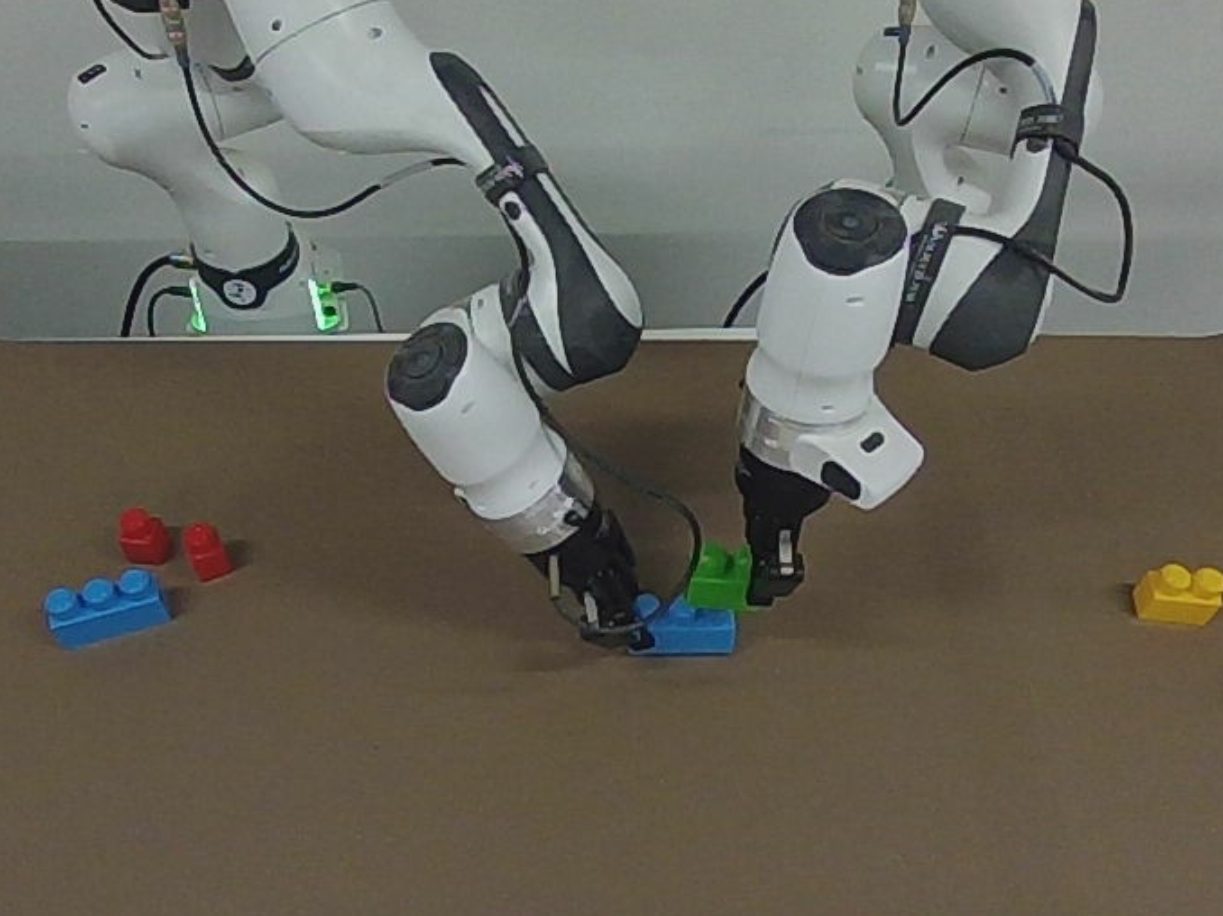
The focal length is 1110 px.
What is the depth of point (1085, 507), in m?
1.113
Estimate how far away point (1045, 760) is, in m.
0.952
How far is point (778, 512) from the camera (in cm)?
81.8
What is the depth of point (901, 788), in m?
0.940
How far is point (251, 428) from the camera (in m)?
1.163
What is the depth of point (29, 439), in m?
1.146
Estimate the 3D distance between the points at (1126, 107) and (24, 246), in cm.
181.3
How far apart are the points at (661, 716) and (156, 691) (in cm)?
44.7
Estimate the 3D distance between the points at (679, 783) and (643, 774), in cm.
3.2
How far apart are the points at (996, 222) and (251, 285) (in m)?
0.869
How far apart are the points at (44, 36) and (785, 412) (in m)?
1.394
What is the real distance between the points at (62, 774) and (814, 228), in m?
0.744
